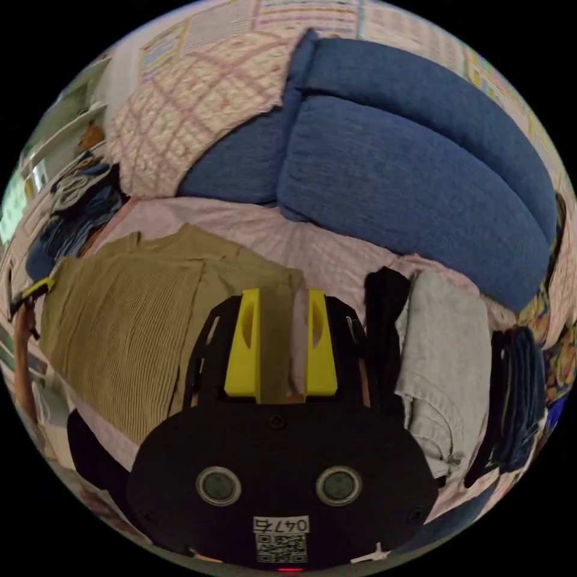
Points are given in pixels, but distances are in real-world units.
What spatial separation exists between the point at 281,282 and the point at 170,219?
0.644 meters

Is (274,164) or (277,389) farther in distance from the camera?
(274,164)

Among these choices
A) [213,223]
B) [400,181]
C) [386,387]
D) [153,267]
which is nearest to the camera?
[386,387]

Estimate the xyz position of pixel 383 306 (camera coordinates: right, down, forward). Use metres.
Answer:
(0.263, 0.033, 0.435)

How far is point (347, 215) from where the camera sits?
21.38 inches

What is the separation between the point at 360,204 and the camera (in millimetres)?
496

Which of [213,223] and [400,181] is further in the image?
[213,223]

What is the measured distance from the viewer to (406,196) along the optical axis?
42.7cm

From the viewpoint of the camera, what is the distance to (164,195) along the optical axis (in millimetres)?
719

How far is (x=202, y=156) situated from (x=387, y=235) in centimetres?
82.4

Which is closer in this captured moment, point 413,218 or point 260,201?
point 413,218

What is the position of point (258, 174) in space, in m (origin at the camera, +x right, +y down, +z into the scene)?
(-0.135, -0.508, 0.605)

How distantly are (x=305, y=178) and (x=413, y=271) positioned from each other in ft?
1.703

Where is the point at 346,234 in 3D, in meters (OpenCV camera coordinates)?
(0.223, -0.237, 0.627)

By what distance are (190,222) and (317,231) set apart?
1.778 feet

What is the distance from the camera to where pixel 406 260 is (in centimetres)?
56.2

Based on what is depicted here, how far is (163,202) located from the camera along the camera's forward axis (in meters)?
0.720

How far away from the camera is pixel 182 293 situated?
456 mm

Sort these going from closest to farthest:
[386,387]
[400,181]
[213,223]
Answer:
1. [386,387]
2. [400,181]
3. [213,223]

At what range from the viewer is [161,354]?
35.9 cm

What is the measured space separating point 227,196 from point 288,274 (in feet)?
1.744

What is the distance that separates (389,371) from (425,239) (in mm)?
490

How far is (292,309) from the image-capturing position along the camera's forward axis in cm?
43.4
